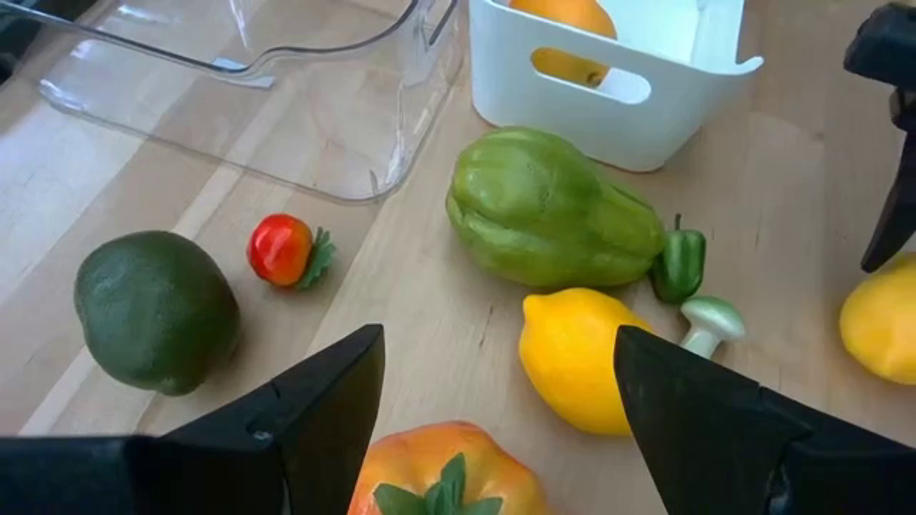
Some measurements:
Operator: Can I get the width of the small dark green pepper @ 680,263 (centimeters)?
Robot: Probably around 2.2 cm.
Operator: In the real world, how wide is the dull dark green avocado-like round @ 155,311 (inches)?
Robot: 2.6 in, roughly.
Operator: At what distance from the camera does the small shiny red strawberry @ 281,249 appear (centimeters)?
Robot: About 20.5 cm.
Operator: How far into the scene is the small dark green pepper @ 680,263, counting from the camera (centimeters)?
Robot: Maybe 21.9 cm.
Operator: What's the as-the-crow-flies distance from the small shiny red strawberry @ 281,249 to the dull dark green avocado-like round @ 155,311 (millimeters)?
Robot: Roughly 54 mm in a straight line.
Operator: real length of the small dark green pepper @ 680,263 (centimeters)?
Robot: That's around 3.7 cm.
